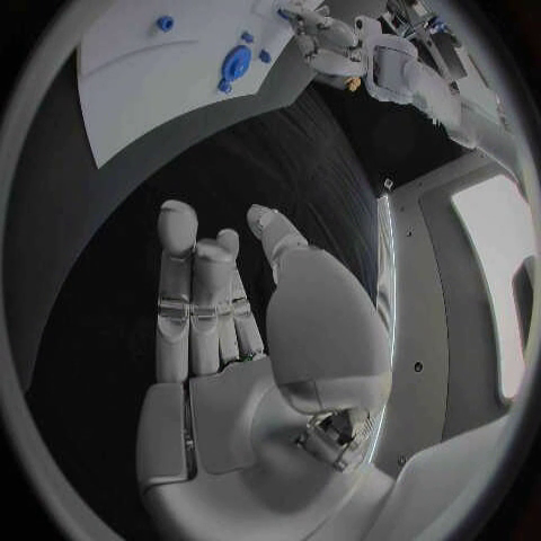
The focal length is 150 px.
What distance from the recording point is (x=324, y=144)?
1364 mm

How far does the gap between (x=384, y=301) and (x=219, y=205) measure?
68.24 inches

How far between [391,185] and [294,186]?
2729 mm

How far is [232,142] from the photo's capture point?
0.685 m

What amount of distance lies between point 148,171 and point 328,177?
1.402 meters

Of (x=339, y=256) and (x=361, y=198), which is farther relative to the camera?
(x=361, y=198)

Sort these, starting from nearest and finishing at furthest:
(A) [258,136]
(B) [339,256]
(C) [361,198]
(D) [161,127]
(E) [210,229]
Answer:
(D) [161,127], (E) [210,229], (A) [258,136], (B) [339,256], (C) [361,198]

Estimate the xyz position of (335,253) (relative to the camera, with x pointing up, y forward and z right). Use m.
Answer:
(0.102, 1.048, 0.507)

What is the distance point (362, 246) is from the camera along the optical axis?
142.2 cm

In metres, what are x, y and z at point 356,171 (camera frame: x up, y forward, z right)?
(1.206, 1.902, 1.382)

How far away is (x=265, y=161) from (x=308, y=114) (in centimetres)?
114.5

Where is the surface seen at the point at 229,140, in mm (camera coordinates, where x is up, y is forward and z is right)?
(545, 674, -193)

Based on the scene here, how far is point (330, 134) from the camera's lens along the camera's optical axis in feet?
5.201

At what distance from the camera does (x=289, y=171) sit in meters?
0.910

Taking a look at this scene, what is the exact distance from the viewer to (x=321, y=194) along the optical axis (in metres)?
1.099

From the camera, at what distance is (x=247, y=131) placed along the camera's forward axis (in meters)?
0.758

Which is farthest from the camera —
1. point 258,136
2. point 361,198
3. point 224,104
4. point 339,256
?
point 361,198

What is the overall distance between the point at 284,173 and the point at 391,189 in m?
2.829

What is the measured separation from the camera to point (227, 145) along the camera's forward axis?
66.2 cm

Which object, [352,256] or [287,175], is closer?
[287,175]

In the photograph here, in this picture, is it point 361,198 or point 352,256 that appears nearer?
point 352,256

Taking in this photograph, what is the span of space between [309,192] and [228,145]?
0.605 m

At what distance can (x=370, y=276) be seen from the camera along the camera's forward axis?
56.12 inches
